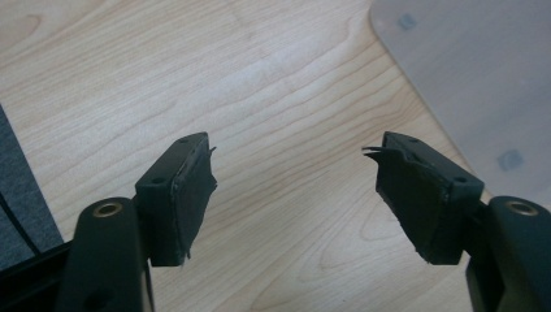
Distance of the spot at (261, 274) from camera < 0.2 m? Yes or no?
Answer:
yes
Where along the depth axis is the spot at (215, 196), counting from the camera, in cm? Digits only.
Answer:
16.8
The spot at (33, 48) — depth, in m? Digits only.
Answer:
0.177
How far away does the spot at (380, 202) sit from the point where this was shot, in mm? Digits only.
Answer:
175
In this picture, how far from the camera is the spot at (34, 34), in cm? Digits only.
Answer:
17.9
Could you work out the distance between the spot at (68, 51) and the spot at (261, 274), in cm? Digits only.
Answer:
18.4
